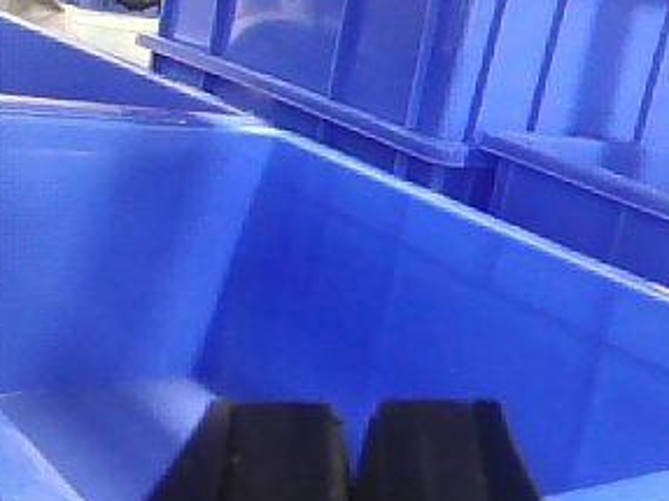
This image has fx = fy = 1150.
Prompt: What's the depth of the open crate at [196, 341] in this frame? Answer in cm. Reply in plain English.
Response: That's 70.5 centimetres.

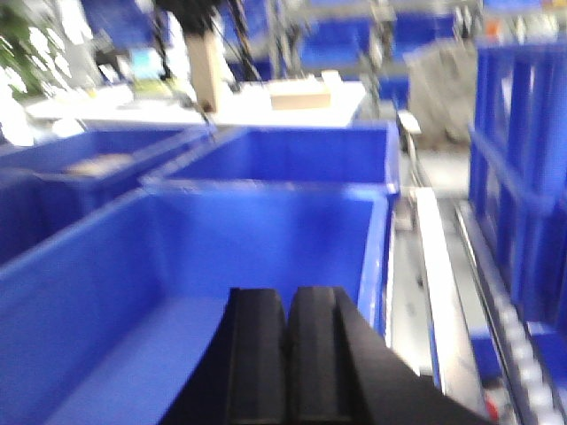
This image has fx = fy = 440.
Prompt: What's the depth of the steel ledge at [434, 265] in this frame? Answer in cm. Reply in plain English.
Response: That's 67.9 centimetres.

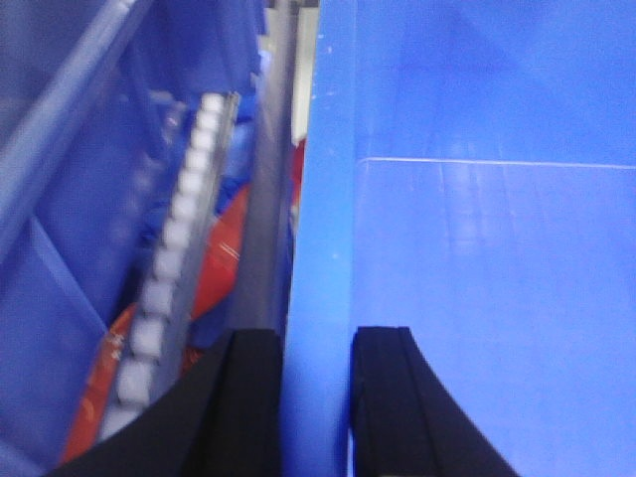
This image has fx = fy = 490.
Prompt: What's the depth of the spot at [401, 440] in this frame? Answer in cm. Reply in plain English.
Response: That's 7.4 centimetres.

